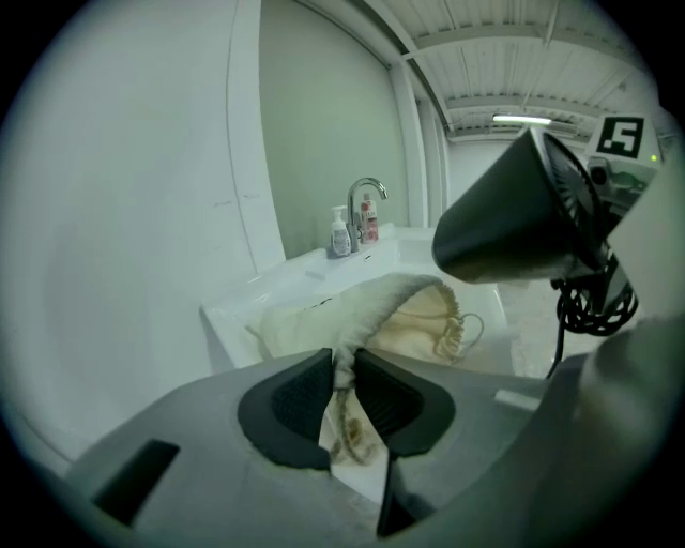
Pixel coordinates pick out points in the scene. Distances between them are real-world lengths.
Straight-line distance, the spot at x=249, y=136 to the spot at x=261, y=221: 23 cm.
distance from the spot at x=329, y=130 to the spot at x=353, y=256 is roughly 70 cm
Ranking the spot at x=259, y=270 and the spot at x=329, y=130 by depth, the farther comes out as the spot at x=329, y=130.
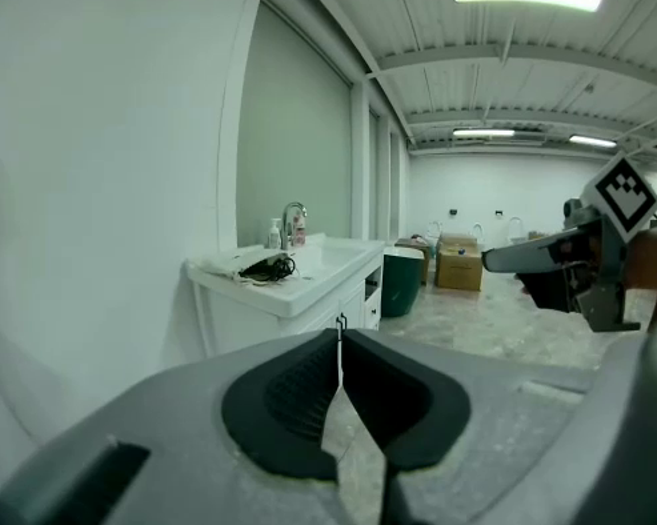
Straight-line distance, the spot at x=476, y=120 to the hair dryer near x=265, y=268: 456 cm.
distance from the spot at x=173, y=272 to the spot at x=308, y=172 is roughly 125 cm
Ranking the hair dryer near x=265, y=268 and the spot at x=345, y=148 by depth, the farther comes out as the spot at x=345, y=148.
